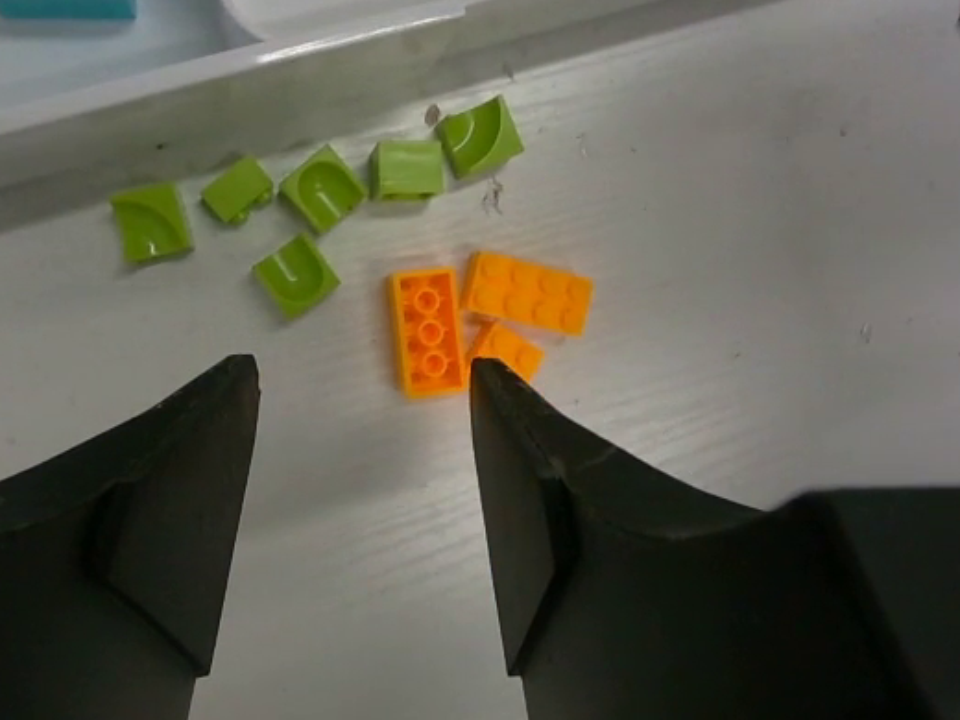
What's the overall length of the orange lego seen at x=510, y=288?
[A] 1.7 cm
[B] 3.3 cm
B
The orange lego seen at x=510, y=288 is how far from the camera?
[A] 18.7 cm
[B] 9.3 cm
A
Teleop here, how wide is the orange lego seen at x=510, y=288 so I can set the jaws?
1.5 cm
